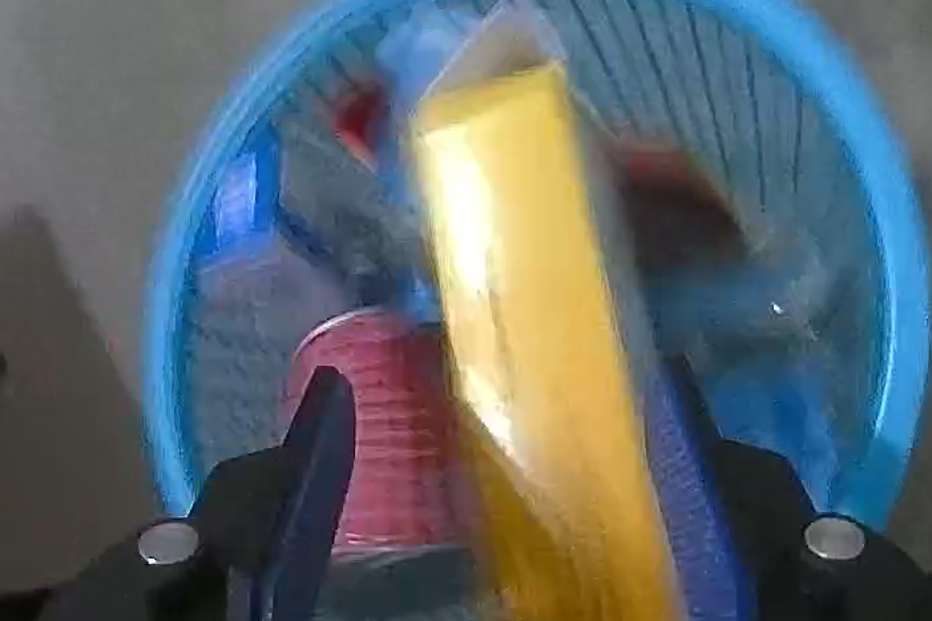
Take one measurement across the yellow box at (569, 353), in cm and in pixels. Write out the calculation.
Real size ≈ 3.4 cm
Edges: (449, 374), (649, 340)
Apparent size = √((649 − 449)² + (374 − 340)²) = 203 px
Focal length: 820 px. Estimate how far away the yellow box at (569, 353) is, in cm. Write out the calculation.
Distance = focal length × real size ÷ apparent size = 820 × 3.4 ÷ 203 = 13.7 cm
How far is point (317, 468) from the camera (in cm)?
9.8
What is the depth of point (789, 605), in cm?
7.1
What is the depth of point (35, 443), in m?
0.586
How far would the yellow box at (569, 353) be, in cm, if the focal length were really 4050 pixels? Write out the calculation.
Distance = focal length × real size ÷ apparent size = 4050 × 3.4 ÷ 203 = 67.8 cm
